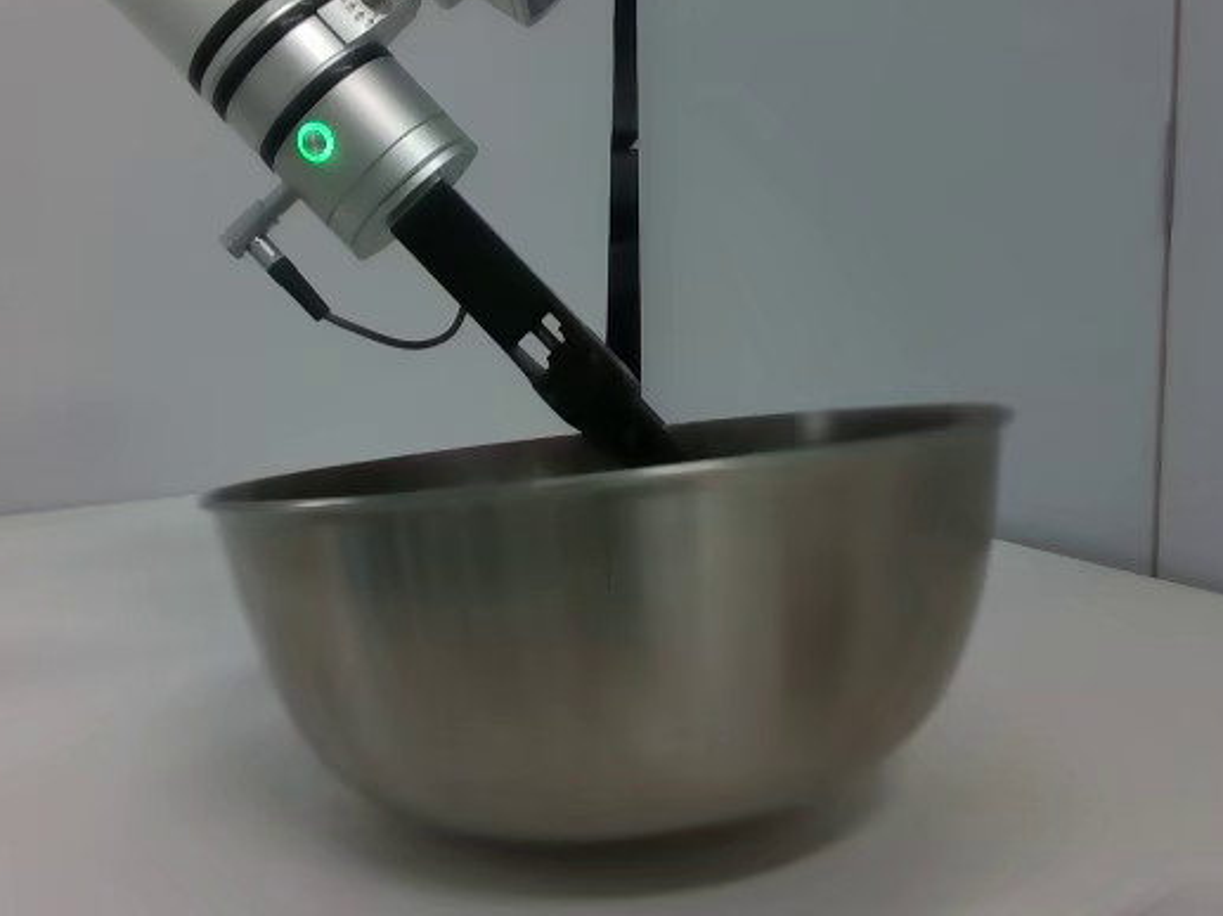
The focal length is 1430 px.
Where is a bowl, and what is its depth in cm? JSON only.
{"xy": [533, 642], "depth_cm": 30.3}
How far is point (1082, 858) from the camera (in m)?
0.375
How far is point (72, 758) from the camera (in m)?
0.435
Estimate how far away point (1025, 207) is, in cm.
71.3
